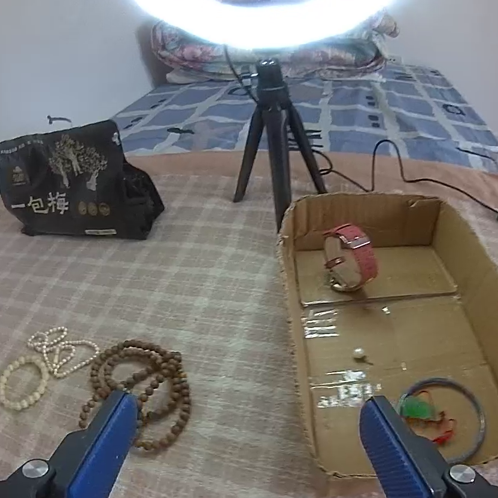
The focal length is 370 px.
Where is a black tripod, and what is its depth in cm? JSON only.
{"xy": [272, 121], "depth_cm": 33.2}
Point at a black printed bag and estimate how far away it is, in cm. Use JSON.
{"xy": [68, 187], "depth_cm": 41.2}
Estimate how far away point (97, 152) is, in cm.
36.9
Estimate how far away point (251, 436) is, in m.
0.25
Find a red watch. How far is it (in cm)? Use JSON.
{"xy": [352, 256], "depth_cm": 28.8}
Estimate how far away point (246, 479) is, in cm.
22.7
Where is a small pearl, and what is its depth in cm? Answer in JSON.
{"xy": [358, 355], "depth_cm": 28.1}
